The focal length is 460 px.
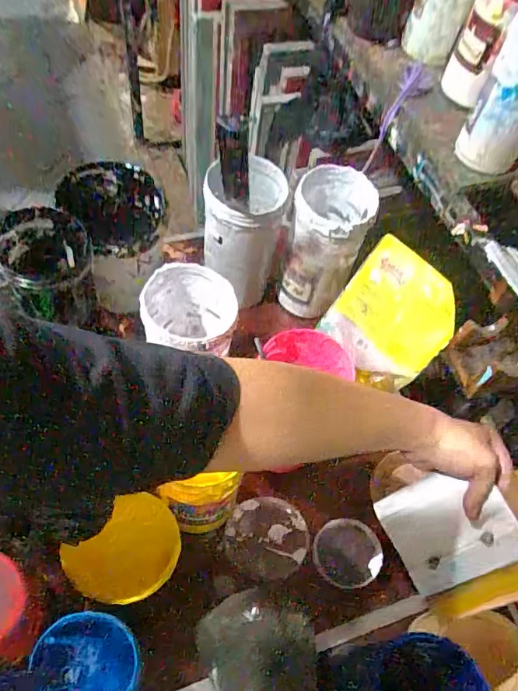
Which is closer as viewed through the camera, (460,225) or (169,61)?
(460,225)

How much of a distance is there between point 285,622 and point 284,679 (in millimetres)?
57

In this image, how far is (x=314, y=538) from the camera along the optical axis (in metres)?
0.495

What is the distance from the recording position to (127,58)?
6.477 feet

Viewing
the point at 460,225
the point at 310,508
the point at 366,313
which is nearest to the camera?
the point at 310,508

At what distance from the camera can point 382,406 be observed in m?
0.340

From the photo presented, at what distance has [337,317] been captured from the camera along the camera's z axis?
0.563 meters

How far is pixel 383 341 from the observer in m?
0.558

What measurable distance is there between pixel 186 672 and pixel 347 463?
29.5 cm

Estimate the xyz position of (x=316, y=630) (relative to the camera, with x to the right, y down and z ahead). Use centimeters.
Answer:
(6.4, 30.9, 42.6)

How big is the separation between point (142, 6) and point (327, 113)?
1053 millimetres

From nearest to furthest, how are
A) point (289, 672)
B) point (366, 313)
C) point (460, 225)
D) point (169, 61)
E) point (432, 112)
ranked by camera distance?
point (289, 672), point (366, 313), point (460, 225), point (432, 112), point (169, 61)

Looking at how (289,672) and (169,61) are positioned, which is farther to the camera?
(169,61)

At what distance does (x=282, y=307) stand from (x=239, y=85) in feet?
2.714

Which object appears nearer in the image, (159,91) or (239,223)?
(239,223)

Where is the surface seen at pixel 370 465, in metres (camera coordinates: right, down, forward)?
(0.132, 0.154, 0.537)

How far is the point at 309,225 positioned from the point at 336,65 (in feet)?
1.586

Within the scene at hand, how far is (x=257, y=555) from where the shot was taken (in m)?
0.467

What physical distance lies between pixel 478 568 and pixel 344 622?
0.161m

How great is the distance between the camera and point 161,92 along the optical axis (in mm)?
1966

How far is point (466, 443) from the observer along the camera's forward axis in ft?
1.229

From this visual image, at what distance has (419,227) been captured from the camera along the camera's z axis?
855 mm

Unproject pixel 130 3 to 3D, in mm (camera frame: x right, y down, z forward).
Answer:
(-398, -917, 1778)
